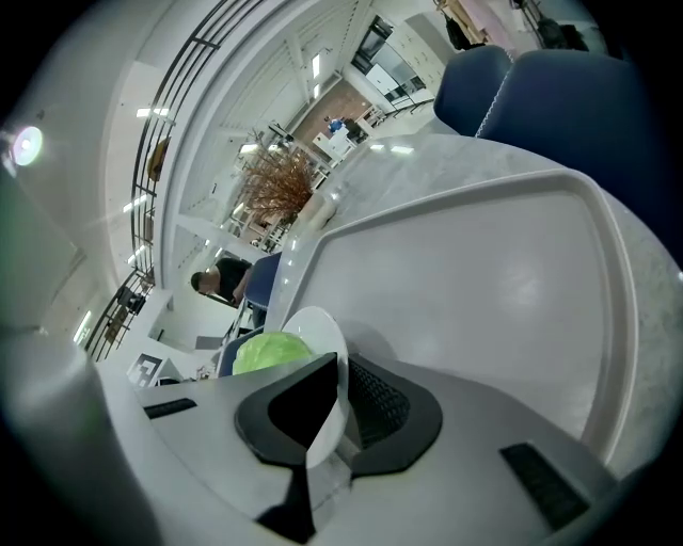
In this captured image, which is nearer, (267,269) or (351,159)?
(351,159)

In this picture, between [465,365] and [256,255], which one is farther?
[256,255]

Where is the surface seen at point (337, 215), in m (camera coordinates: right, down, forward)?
(-0.016, -0.160, 0.401)

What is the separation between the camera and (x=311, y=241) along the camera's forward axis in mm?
469

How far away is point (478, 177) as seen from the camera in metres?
0.13

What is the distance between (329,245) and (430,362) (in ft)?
0.86

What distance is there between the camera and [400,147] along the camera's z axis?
0.31 metres

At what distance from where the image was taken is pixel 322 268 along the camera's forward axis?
11.48 inches

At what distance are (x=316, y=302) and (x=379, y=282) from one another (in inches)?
4.84

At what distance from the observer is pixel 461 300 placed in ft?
0.31

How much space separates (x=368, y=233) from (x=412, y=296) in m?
0.13

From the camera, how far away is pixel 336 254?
0.893 ft

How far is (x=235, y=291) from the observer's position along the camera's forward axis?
1.34m

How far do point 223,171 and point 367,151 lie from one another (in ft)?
8.47

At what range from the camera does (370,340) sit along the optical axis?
0.470ft

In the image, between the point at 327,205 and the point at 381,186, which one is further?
the point at 327,205

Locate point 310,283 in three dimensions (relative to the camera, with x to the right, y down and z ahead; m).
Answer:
(-0.065, 0.010, 0.305)

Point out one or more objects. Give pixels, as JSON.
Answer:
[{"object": "cabbage", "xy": [274, 351]}]
